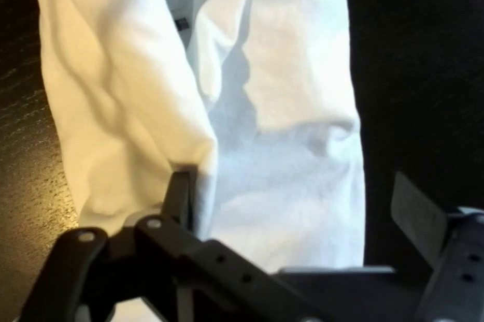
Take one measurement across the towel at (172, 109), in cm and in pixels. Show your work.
True size ≈ 14.9 cm
Edges: (53, 116), (353, 99)
Apparent size = √((353 - 53)² + (116 - 99)²) = 300 px
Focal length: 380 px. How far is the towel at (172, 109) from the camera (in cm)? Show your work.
Distance from the camera = focal length × true size / apparent size = 380 × 14.9 / 300 = 18.9 cm
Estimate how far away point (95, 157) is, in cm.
18.0
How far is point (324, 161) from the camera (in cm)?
19.1
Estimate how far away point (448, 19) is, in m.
0.218
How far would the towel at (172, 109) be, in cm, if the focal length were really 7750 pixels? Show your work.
Distance from the camera = focal length × true size / apparent size = 7750 × 14.9 / 300 = 384.9 cm
